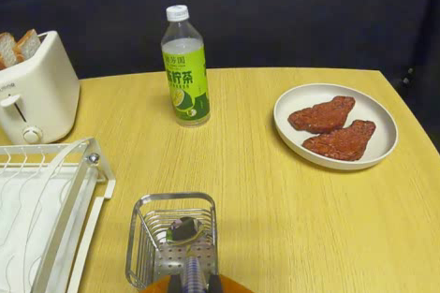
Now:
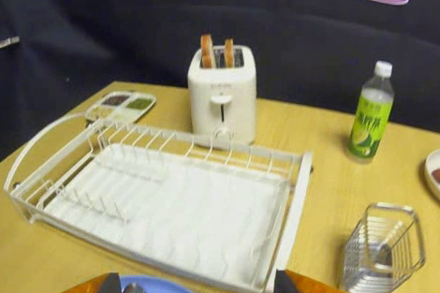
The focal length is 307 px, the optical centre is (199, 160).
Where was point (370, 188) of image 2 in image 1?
[204, 154]
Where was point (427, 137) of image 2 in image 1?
[286, 75]
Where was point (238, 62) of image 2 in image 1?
[30, 54]
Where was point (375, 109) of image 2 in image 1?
[179, 62]
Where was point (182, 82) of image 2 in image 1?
hidden
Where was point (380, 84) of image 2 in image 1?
[179, 32]
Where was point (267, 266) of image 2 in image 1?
[65, 274]
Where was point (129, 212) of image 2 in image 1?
out of view
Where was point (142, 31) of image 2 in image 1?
out of view
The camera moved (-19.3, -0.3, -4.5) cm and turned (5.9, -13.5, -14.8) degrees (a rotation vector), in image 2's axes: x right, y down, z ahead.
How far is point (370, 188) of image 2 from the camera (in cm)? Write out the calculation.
Same point in image 1: (204, 154)
Lens distortion: too large to triangulate
Depth by eye ≈ 46.4 cm
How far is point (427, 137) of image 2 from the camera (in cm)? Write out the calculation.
Same point in image 1: (286, 75)
Lens distortion: too large to triangulate
Depth by eye ≈ 57.5 cm
